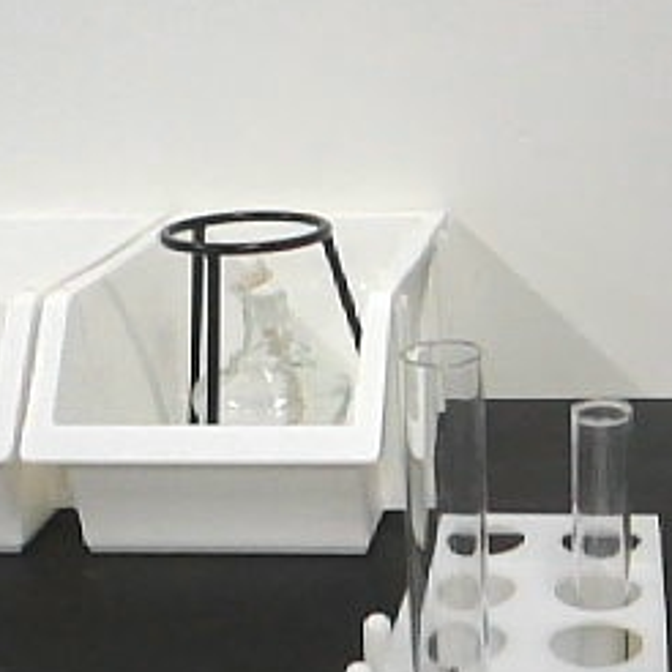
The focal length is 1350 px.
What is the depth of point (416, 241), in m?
0.697
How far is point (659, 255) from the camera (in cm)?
76.8
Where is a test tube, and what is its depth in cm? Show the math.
Pixel: (599, 422)
Edges: (602, 400), (602, 607)
Apparent size = 607 - 400 = 207 px
Real size ≈ 5.4 cm
Depth = focal length * real size / apparent size = 1350 * 5.4 / 207 = 35.2 cm
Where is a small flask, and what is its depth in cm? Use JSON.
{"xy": [277, 381], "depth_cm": 66.8}
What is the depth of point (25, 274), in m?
0.779
